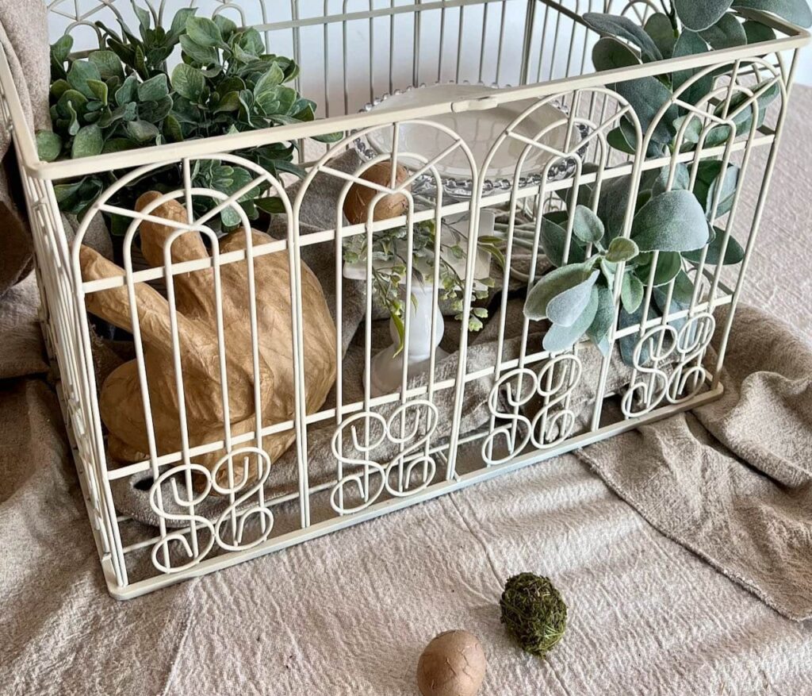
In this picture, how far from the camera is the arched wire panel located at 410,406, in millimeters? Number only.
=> 1370
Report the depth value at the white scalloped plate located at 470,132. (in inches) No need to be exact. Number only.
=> 59
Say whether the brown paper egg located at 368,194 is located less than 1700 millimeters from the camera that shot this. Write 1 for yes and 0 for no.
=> 1
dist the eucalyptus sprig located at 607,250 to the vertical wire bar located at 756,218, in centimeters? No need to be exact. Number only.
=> 18
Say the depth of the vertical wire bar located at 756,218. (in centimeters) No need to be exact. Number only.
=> 145
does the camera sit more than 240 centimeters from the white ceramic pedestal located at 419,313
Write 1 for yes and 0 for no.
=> 0
